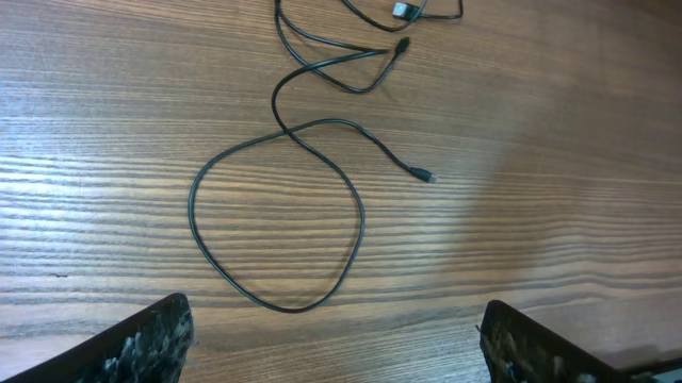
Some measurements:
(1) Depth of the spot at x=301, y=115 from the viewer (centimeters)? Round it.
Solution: Roughly 32 cm.
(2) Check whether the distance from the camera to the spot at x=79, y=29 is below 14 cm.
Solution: No
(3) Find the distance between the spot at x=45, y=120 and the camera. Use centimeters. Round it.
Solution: About 25 cm from the camera.
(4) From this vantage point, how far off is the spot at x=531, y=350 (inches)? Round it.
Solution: I'd estimate 3 in.
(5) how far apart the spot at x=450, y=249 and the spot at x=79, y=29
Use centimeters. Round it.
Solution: I get 37 cm.
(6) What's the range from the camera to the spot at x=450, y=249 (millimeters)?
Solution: Roughly 346 mm.
